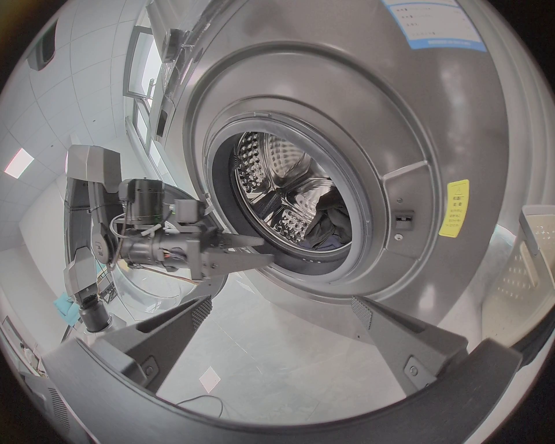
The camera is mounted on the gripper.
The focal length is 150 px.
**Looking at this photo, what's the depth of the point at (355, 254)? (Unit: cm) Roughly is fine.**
18

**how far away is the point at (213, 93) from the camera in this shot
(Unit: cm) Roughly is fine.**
15

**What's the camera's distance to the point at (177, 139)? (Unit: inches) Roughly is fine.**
10

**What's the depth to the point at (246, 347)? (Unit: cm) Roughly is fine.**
48

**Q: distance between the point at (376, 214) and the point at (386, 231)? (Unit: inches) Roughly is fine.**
1

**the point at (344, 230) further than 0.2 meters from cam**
Yes

